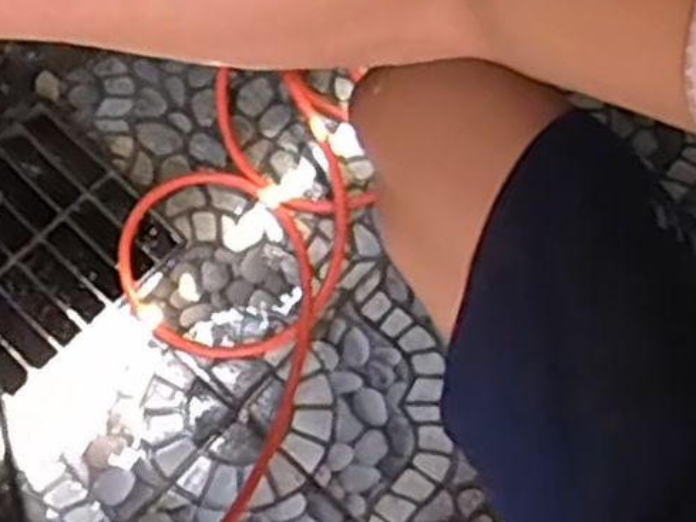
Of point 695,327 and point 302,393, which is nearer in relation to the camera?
point 695,327

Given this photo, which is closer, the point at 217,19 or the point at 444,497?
the point at 217,19

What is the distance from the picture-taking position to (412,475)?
2.928ft

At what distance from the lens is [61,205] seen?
3.098 feet

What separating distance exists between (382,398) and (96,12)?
0.633 metres

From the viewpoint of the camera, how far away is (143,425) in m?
0.891

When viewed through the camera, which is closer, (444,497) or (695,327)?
(695,327)

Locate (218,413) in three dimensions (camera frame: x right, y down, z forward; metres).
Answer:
(-0.113, 0.132, 0.899)

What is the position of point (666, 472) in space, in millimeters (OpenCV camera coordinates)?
(176, 117, 597)

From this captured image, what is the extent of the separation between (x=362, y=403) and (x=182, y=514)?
0.180 meters

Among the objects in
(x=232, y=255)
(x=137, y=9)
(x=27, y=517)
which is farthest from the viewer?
(x=232, y=255)

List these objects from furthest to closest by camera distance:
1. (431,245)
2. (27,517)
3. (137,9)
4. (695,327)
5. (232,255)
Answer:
(232,255), (27,517), (431,245), (695,327), (137,9)

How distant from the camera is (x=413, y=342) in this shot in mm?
927

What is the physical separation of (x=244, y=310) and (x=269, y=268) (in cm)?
4.6

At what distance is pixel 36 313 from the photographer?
90.9cm

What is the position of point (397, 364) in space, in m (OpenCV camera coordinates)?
(0.043, 0.091, 0.925)

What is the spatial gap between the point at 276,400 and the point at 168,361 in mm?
102

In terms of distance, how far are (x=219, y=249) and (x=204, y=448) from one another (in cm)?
18.1

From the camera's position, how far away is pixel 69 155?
0.953 meters

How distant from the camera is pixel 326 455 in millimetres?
895

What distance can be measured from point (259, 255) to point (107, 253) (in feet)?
0.464

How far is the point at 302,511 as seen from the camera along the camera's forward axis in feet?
2.875

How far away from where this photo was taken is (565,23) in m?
0.326
